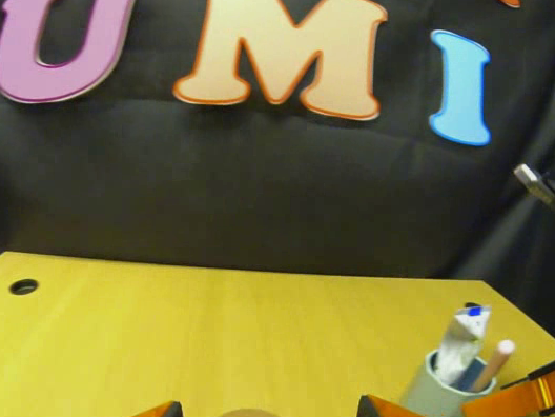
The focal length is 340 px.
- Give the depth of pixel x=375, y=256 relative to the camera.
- Around 27.6 inches.
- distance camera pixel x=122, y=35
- I'd say 17.7 inches.
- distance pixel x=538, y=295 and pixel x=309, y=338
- approx 29.8 inches
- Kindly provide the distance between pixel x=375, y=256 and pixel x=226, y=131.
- Approximately 16.7 inches.
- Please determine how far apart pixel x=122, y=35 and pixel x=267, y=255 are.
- Around 21.3 inches.
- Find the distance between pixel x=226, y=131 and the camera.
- Depth: 21.8 inches.
